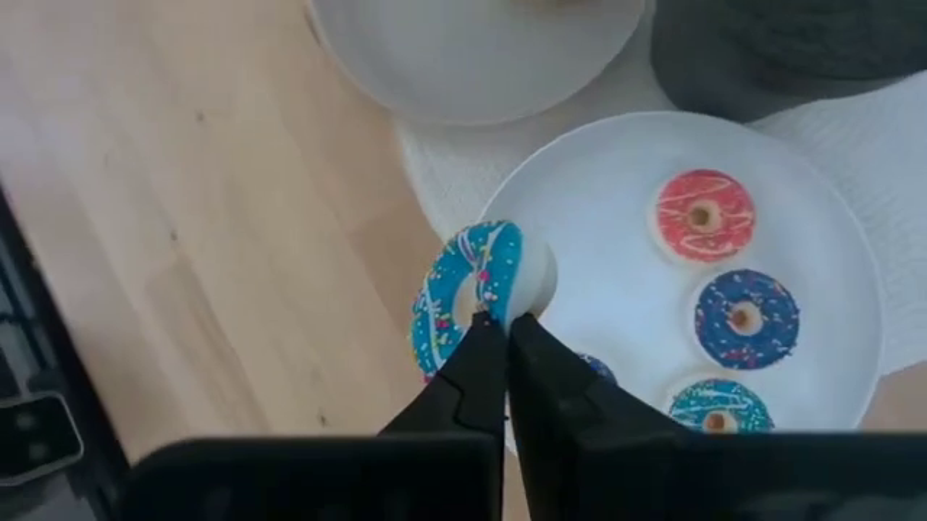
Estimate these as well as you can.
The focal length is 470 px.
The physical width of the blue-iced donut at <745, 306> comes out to 5 centimeters.
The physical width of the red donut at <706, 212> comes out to 4 centimeters.
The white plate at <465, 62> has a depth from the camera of 27 centimeters.
